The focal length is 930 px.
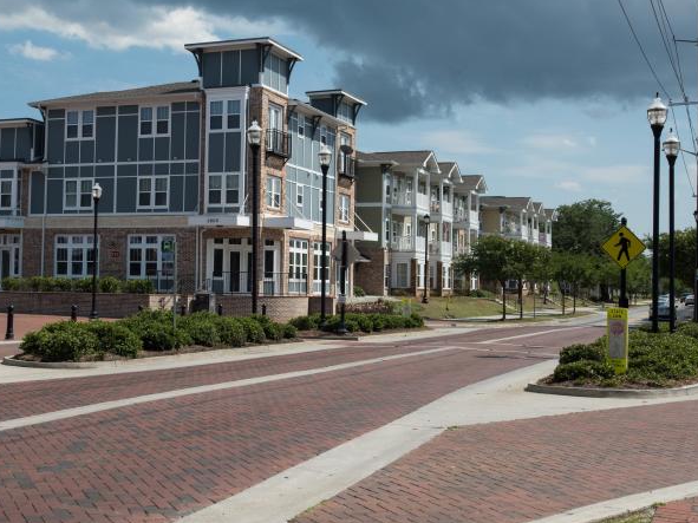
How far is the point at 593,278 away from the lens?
81.0 metres

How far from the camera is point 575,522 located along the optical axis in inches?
280

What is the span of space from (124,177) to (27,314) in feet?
33.6

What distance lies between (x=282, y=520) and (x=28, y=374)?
1088 centimetres

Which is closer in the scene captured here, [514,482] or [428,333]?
[514,482]

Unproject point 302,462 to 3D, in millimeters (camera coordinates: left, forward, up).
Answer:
(469, 9436, -2025)

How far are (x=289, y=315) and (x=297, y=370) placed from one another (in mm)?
22653

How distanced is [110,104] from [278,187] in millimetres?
9637

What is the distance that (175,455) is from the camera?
952 cm

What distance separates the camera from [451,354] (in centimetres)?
2476

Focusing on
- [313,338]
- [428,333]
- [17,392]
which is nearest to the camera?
[17,392]

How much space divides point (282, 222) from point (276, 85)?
683 centimetres

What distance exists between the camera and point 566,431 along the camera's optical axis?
463 inches

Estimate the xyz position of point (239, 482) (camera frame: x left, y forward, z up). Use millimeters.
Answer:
(996, 8425, -2000)

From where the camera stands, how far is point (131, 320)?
841 inches

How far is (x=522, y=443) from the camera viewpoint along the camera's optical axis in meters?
10.8

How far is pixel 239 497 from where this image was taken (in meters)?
7.86

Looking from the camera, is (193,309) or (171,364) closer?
(171,364)

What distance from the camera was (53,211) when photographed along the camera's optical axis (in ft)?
154

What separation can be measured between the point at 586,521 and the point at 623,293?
10932mm

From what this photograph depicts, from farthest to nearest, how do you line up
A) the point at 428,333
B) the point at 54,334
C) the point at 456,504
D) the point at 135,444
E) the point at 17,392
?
the point at 428,333, the point at 54,334, the point at 17,392, the point at 135,444, the point at 456,504

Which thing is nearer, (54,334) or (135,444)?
(135,444)

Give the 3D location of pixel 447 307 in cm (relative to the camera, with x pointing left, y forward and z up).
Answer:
(-611, 5934, -288)
